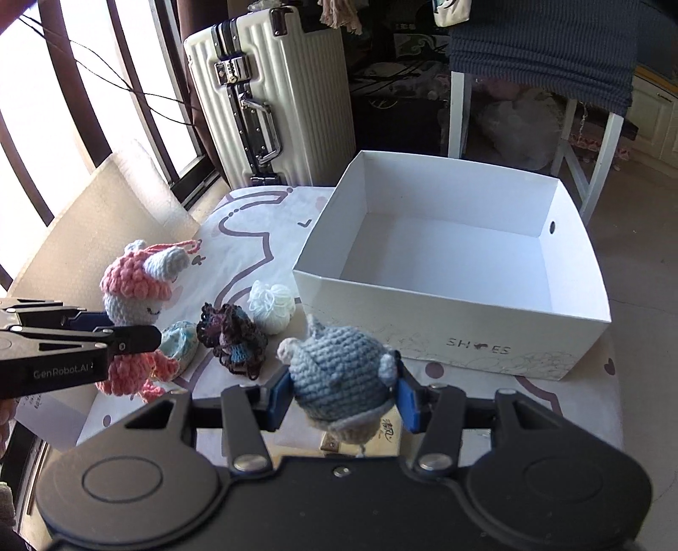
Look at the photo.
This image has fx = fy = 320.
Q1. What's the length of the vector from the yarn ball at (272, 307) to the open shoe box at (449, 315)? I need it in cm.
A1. 20.4cm

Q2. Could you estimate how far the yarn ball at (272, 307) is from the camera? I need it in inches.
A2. 14.4in

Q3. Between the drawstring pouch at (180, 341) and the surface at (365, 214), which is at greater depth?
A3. The surface at (365, 214)

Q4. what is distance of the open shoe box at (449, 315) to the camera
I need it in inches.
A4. 10.4in

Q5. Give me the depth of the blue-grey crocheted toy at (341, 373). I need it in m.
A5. 0.111m

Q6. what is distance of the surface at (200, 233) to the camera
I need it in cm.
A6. 57.3cm

